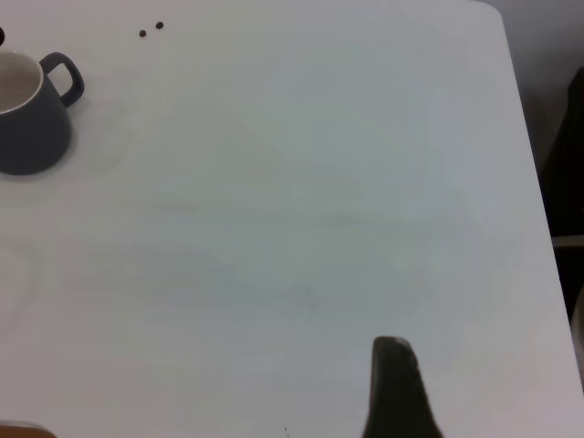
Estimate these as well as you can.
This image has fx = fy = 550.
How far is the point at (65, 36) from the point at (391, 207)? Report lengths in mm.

412 mm.

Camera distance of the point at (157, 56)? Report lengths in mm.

625 mm.

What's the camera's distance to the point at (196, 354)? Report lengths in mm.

460 mm.

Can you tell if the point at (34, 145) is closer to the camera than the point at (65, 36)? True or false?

True.

